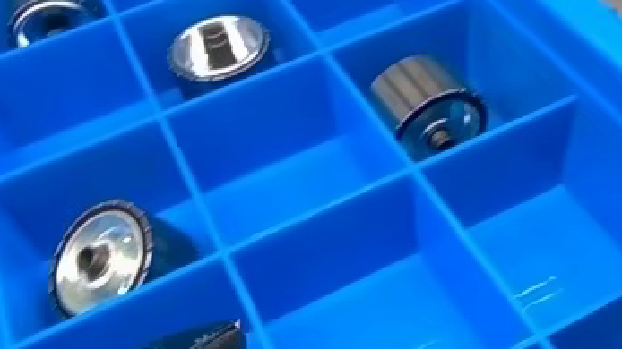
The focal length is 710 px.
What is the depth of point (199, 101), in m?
0.198
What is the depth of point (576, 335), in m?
0.156
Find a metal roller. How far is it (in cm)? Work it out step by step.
Pixel: (432, 115)
Endpoints: (392, 127), (459, 84)
Apparent size = √((459 - 392)² + (127 - 84)²) = 80 px
Actual size ≈ 2.3 cm
Distance from the camera = focal length · actual size / apparent size = 710 · 2.3 / 80 = 20.4 cm
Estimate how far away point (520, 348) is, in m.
0.146
